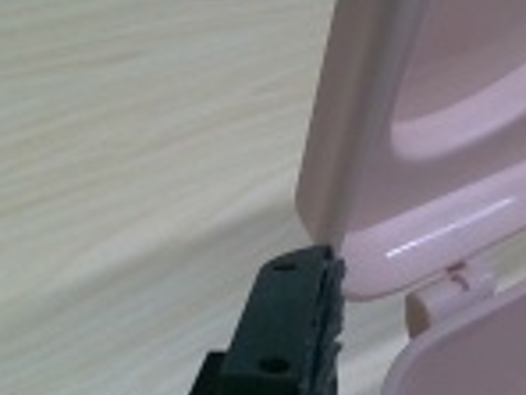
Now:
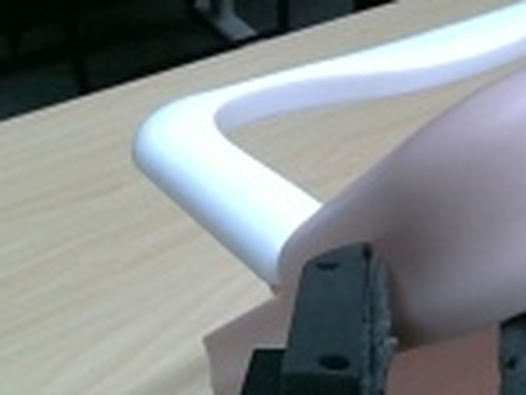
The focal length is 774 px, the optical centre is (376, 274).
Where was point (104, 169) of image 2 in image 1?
[117, 32]
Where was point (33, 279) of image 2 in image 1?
[31, 153]
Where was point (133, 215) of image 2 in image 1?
[151, 89]
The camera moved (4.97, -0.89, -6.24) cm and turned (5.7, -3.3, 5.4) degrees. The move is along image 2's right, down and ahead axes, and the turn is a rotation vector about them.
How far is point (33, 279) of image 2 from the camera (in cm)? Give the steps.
Match in image 1: (31, 153)
Lens distortion: small
With the camera's turn undone = (31, 153) rotated by (-5.7, 3.3, -5.4) degrees = (80, 263)
Parallax in x = 80 - 33 = 47 px
Pixels from centre = 80 - 376 = -296 px
Depth = (focal length * move right - pixels from centre * move ahead) / parallax = (774 * 4.97 - (-296) * (-6.24)) / 47 = (3846.78 - 1847.04) / 47 = 1999.74 / 47 = 42.5 cm
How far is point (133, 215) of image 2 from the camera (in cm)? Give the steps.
Match in image 1: (151, 89)
Lens distortion: small
With the camera's turn undone = (151, 89) rotated by (-5.7, 3.3, -5.4) degrees = (190, 190)
Parallax in x = 190 - 133 = 57 px
Pixels from centre = 190 - 376 = -186 px
Depth = (focal length * move right - pixels from centre * move ahead) / parallax = (774 * 4.97 - (-186) * (-6.24)) / 57 = (3846.78 - 1160.64) / 57 = 2686.14 / 57 = 47.1 cm
